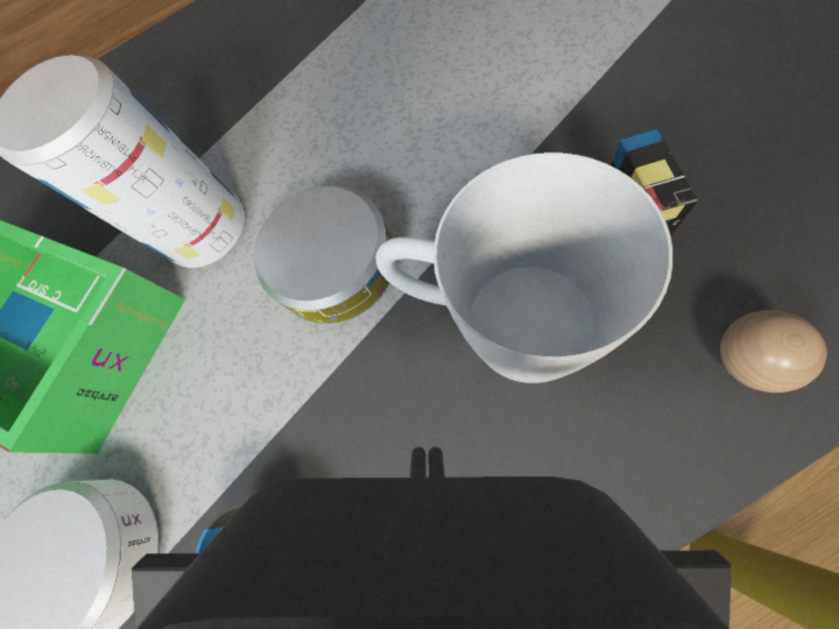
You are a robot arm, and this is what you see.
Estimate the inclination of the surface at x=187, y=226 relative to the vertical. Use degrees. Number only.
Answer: 0
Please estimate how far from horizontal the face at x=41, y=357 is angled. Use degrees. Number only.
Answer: 0
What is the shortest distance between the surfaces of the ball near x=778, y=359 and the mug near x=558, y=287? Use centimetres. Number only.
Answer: 6
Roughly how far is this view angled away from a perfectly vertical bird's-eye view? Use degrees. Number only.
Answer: 21
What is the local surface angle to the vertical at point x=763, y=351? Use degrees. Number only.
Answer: 52
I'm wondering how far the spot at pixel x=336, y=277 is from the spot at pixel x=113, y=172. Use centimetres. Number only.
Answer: 12
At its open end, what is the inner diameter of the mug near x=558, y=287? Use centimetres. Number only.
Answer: 9
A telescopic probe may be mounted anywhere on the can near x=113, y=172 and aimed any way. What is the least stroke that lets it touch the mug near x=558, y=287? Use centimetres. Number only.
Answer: 13
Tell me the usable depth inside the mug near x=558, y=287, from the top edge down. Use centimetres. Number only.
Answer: 9
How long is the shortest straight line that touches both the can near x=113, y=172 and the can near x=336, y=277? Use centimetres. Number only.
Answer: 4
